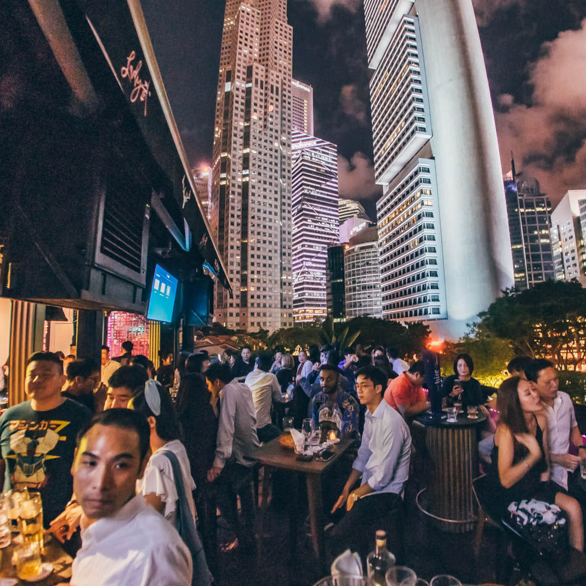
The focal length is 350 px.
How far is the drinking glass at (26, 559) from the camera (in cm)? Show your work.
Opposite edges: (28, 543), (28, 580)
Physical size ≈ 17.3 cm
Size in the image = 580 − 543 = 37 px
Depth = focal length × physical size ÷ size in the image = 350 × 17.3 ÷ 37 = 163.6 cm
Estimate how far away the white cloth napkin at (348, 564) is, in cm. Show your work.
Opposite edges: (330, 566), (362, 566)
Physical size ≈ 11.4 cm
Size in the image = 362 − 330 = 32 px
Depth = focal length × physical size ÷ size in the image = 350 × 11.4 ÷ 32 = 124.7 cm
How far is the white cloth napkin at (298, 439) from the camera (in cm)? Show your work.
Opposite edges: (294, 428), (301, 453)
Physical size ≈ 25.3 cm
Size in the image = √((301 − 294)² + (453 − 428)²) = 26 px
Depth = focal length × physical size ÷ size in the image = 350 × 25.3 ÷ 26 = 340.6 cm
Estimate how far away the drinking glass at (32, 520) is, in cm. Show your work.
Opposite edges: (36, 492), (40, 549)
Physical size ≈ 28.9 cm
Size in the image = √((40 − 36)² + (549 − 492)²) = 57 px
Depth = focal length × physical size ÷ size in the image = 350 × 28.9 ÷ 57 = 177.5 cm
